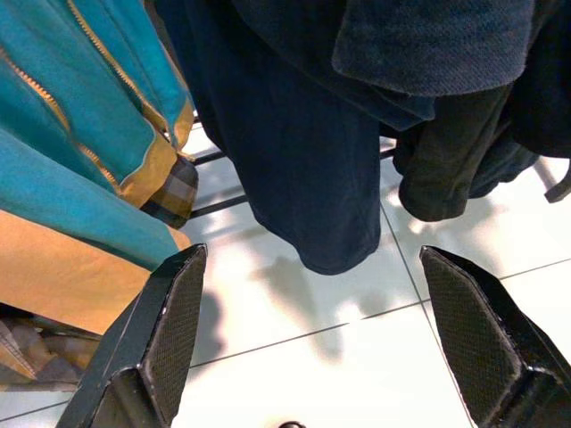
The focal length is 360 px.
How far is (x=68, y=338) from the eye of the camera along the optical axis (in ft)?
1.405

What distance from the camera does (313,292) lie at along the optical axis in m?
0.734

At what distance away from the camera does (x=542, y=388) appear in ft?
0.214

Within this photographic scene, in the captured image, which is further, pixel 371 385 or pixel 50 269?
pixel 371 385

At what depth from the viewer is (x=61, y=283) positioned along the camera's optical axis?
26.0 centimetres

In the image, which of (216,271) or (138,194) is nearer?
(138,194)

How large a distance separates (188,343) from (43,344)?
1.313ft

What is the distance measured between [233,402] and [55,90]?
593 mm

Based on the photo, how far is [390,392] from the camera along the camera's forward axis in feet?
2.096

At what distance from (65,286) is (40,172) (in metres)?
0.085

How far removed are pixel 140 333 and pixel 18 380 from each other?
16.03 inches

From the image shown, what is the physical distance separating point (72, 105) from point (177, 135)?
0.718 feet

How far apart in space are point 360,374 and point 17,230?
0.608m

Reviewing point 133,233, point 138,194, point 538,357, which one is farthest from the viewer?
point 138,194

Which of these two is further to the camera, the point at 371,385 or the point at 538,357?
the point at 371,385

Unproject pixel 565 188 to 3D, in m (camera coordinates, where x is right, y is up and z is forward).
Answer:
(0.577, 0.037, 0.739)

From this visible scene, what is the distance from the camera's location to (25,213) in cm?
23.1

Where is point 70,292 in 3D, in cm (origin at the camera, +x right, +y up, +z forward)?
(-16.2, -6.4, 27.1)

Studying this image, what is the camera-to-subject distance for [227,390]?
676mm

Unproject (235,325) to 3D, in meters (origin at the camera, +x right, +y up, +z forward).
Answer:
(-0.099, -0.238, 0.725)

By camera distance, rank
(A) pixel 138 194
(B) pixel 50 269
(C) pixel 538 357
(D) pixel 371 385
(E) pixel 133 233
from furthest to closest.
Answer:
(D) pixel 371 385, (A) pixel 138 194, (E) pixel 133 233, (B) pixel 50 269, (C) pixel 538 357

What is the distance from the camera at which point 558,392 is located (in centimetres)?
6.4

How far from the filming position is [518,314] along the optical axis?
76 mm
